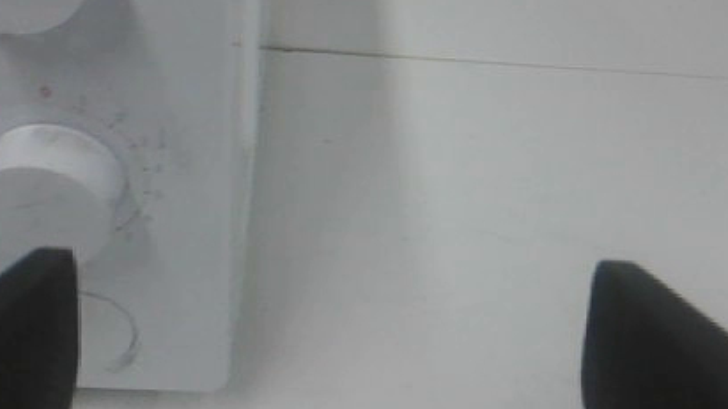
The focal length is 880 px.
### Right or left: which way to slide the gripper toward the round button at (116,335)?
left

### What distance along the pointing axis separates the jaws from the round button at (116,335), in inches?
5.1in

